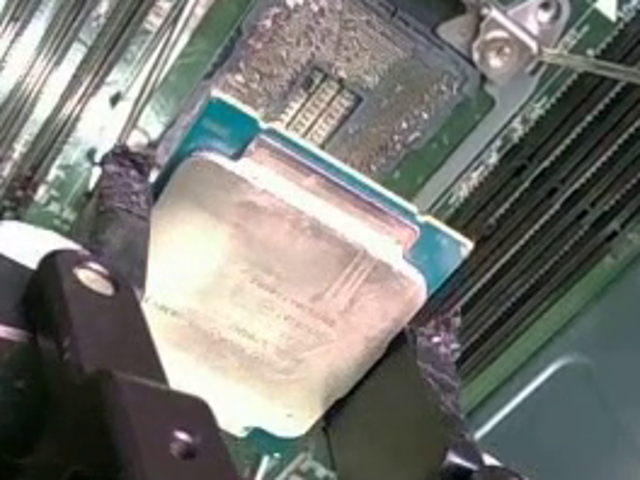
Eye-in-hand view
From the lens, the surface at column 529, row 129 is about 23.4 centimeters away.
From the lens, the open socket at column 347, row 61 is about 22.1 centimeters away.
From the lens, the chip at column 275, row 294 is about 14.8 centimeters away.
From the lens, the surface at column 333, row 151 is about 23.1 centimeters away.
From the lens, the surface at column 100, row 367 is about 9.1 centimeters away.
From the lens, the surface at column 141, row 374 is about 9.5 centimeters away.
In camera coordinates, the surface at column 573, row 309 has a depth of 26.0 centimeters.
Between the surface at column 418, row 403 and the surface at column 32, row 71, the nearer to the camera turns out to be the surface at column 418, row 403.
